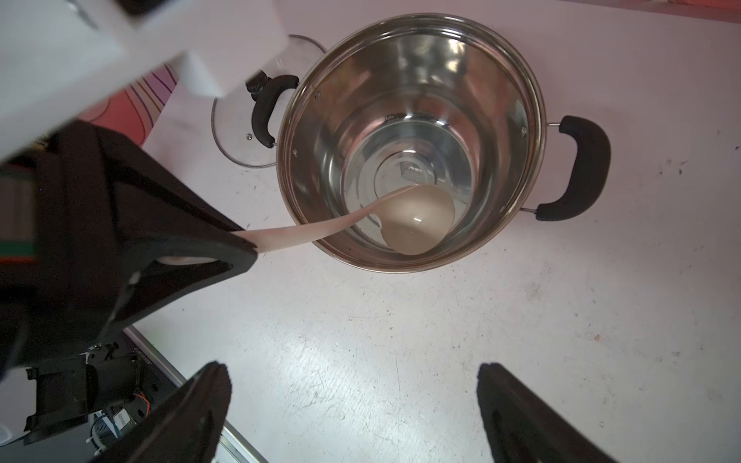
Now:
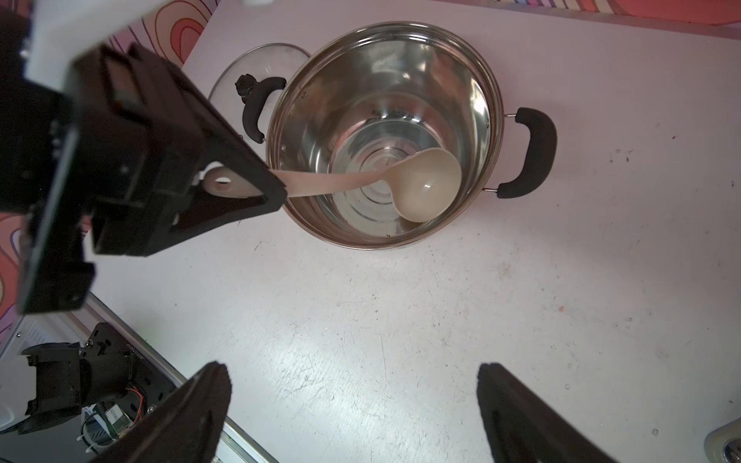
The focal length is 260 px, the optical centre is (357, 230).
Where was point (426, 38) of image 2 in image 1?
[460, 34]
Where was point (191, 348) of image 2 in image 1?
[197, 356]
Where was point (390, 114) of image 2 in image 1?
[412, 114]
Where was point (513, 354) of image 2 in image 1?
[540, 384]
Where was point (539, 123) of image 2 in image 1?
[589, 135]
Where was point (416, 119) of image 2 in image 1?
[441, 122]
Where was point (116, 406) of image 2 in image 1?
[124, 411]
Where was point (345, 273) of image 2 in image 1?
[358, 286]
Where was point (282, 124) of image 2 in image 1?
[294, 126]
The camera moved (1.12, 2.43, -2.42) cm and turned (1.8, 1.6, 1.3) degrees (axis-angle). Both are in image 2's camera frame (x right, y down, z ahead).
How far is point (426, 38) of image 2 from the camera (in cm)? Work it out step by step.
Same point in image 1: (460, 34)
Lens distortion: small, but non-square pixels can throw off triangulation
Depth by eye ≈ 30.3 cm
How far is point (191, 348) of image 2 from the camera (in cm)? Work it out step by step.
Same point in image 1: (197, 356)
Lens distortion: small, but non-square pixels can throw off triangulation
Depth by eye ≈ 41.3 cm
